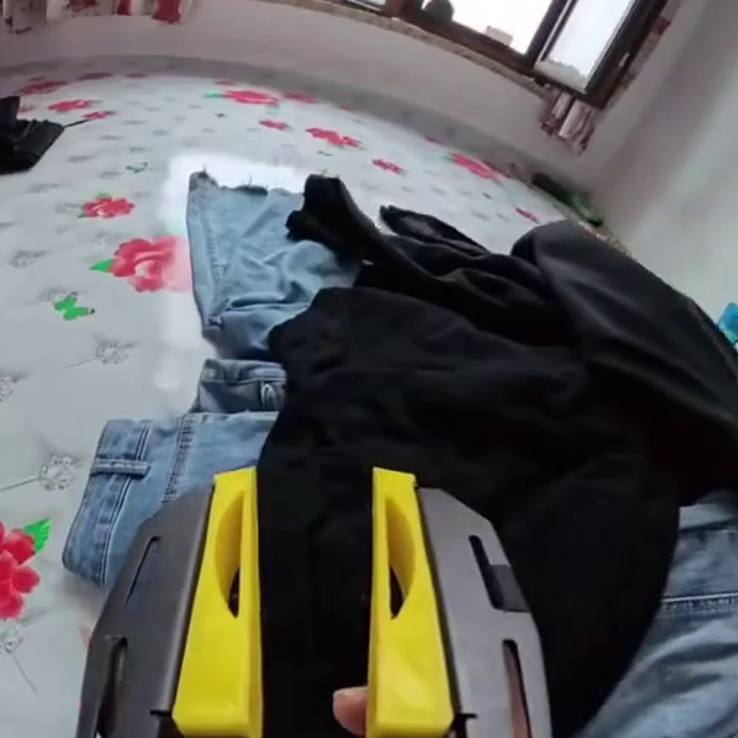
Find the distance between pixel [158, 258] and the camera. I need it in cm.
approximately 44.4 cm
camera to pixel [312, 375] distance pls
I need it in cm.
approximately 31.2 cm
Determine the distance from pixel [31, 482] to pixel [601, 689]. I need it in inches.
approximately 16.4 in
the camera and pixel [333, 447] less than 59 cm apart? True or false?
true
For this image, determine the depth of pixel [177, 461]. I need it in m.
approximately 0.246 m
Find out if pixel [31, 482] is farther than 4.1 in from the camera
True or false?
true
